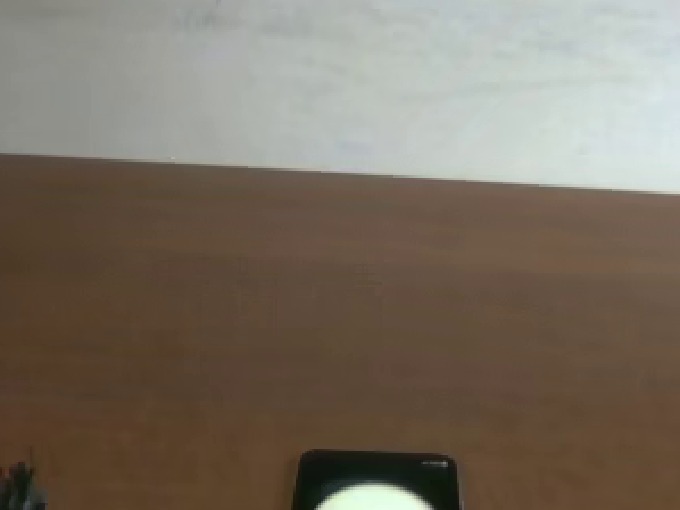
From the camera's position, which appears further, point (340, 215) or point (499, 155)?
point (499, 155)

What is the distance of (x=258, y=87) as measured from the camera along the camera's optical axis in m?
0.612

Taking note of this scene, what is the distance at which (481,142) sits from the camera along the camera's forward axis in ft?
2.006

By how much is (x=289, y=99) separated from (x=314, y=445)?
341mm

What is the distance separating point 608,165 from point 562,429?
1.037 ft

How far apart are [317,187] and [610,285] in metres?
0.248

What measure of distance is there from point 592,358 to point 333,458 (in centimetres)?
16.6

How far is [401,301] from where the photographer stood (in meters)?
0.462

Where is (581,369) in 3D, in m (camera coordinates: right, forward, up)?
(0.135, 0.402, -0.064)

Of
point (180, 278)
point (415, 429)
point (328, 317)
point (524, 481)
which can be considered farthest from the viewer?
point (180, 278)

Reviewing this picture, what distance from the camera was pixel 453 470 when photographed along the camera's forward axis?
332mm

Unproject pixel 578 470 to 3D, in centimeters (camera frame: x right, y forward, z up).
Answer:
(11.2, 33.6, -10.1)

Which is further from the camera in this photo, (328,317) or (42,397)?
(328,317)

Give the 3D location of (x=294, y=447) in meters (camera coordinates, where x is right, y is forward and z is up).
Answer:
(-0.021, 0.351, -0.091)

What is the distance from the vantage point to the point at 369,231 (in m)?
0.546

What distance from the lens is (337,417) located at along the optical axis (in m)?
0.369

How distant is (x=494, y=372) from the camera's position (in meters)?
0.400

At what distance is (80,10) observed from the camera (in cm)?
59.8

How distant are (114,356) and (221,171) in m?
0.256

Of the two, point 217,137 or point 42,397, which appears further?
point 217,137

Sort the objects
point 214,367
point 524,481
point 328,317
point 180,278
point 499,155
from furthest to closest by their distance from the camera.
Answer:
1. point 499,155
2. point 180,278
3. point 328,317
4. point 214,367
5. point 524,481

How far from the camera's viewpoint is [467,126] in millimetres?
606

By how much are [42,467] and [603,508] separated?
25.2 centimetres
